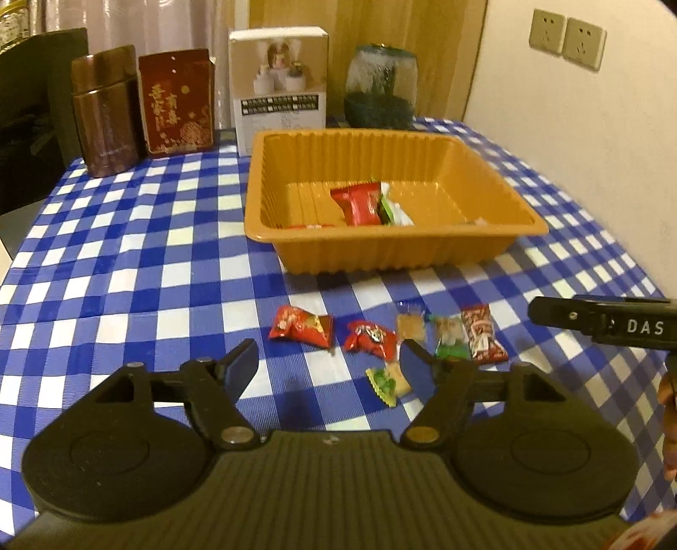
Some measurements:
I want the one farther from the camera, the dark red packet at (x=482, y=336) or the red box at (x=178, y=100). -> In this photo, of the dark red packet at (x=482, y=336) and the red box at (x=178, y=100), the more distant one is the red box.
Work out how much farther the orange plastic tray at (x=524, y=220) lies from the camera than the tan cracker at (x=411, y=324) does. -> Along the viewing axis, the orange plastic tray at (x=524, y=220) lies beyond the tan cracker at (x=411, y=324) by 43 millimetres.
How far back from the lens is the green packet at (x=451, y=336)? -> Measured from the camera, the green packet at (x=451, y=336) is 221 millimetres away.
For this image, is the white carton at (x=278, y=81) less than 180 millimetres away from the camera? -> No
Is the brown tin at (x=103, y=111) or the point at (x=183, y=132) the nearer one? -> In the depth comparison of the brown tin at (x=103, y=111) and the point at (x=183, y=132), the closer one is the brown tin at (x=103, y=111).
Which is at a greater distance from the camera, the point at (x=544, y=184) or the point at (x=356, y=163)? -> Seen from the camera, of the point at (x=544, y=184) and the point at (x=356, y=163) the further one is the point at (x=544, y=184).
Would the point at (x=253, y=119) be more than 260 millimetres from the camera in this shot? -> Yes
